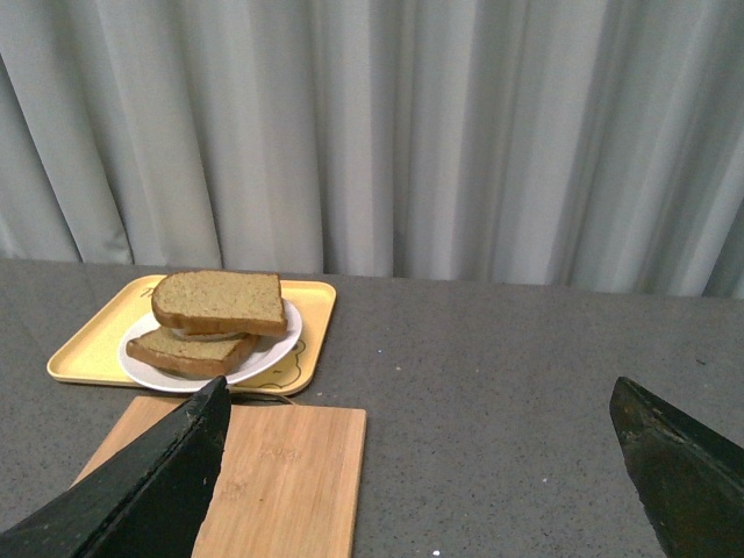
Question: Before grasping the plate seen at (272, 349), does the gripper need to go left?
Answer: yes

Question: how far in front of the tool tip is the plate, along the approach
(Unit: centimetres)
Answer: about 33.5 centimetres

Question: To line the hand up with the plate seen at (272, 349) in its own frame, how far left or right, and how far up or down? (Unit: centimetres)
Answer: 12.1 centimetres to the left; 25.2 centimetres down

